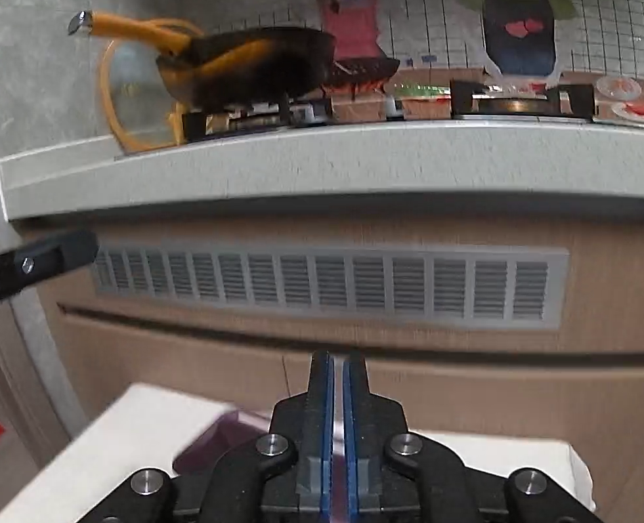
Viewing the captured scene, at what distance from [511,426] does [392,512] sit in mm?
384

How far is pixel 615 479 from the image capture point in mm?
351

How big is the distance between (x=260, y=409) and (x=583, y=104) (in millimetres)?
589

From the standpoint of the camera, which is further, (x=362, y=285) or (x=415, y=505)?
(x=362, y=285)

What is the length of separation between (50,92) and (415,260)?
0.717m

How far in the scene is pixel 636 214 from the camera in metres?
0.270

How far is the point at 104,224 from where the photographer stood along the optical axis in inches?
18.90

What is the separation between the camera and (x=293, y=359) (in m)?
0.446

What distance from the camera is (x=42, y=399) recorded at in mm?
593

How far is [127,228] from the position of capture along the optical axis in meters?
0.466

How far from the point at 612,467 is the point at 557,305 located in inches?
9.90

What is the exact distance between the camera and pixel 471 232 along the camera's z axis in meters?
0.331

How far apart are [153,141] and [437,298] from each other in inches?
28.91

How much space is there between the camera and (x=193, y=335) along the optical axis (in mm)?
502

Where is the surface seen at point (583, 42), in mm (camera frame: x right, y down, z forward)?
(554, -472, 638)

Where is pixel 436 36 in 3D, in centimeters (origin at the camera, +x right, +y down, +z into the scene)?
(24.4, -48.7, 75.2)

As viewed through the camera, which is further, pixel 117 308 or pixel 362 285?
pixel 117 308

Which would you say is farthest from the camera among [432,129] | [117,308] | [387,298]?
[117,308]

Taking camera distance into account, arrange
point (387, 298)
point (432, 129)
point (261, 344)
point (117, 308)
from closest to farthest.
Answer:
point (432, 129) < point (387, 298) < point (261, 344) < point (117, 308)

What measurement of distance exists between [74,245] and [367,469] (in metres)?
0.179

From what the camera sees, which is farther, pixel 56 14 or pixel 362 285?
pixel 56 14

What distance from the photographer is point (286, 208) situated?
15.06 inches

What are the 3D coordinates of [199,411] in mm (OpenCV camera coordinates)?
(-163, 198, 495)
